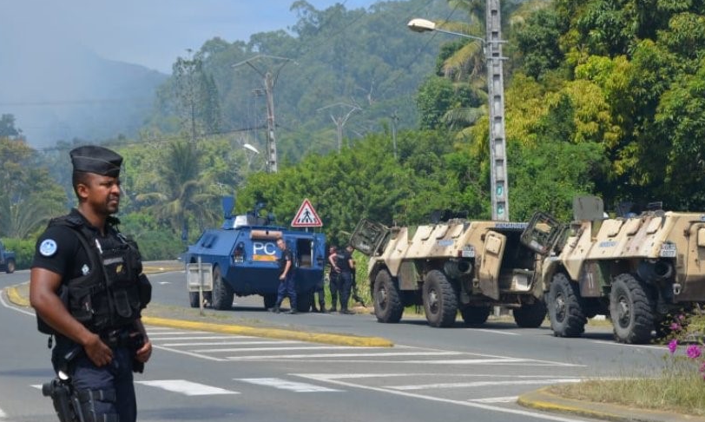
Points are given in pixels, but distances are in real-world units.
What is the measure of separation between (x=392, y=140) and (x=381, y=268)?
32.8 meters

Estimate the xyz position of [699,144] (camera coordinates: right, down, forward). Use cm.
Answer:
(885, -170, 3538)

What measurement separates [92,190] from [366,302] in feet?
108

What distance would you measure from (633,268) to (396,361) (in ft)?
17.1

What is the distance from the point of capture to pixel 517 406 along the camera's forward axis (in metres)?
13.4

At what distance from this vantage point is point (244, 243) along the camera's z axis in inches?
1335

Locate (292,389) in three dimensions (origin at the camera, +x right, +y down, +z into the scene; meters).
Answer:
(-0.67, 1.97, 15.34)

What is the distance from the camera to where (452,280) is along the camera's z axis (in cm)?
2776

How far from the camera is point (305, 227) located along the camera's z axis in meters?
36.5

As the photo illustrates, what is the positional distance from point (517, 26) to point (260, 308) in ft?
78.5

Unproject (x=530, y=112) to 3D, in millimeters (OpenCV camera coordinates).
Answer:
(5146, -2842, 40065)

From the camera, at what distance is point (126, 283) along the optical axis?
6.71 meters

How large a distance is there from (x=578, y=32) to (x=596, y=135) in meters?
4.03

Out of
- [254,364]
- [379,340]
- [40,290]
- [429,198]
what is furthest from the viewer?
[429,198]

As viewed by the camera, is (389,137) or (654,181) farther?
(389,137)

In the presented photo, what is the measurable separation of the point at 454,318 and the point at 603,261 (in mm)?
5216

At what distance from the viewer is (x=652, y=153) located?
37.5m

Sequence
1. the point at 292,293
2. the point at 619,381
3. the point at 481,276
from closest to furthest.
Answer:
the point at 619,381
the point at 481,276
the point at 292,293

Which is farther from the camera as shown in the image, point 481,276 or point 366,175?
point 366,175

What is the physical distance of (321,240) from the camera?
34.7m

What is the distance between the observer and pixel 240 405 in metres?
13.7

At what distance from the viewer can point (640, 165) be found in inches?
1494
